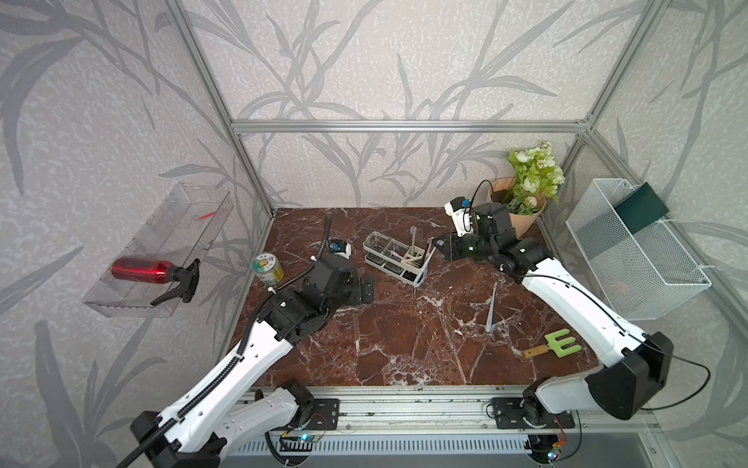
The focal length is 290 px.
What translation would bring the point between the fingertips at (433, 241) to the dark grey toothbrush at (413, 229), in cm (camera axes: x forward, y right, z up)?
15.2, -4.4, 3.5
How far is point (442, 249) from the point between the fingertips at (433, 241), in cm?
4.7
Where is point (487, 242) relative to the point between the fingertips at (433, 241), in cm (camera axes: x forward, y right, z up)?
-14.8, 9.4, 0.1
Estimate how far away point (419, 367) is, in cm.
82.7
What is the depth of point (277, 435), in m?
0.72
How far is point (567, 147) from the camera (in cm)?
104.3
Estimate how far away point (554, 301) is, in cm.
49.4
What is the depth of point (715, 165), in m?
0.61
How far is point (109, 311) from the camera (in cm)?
55.3
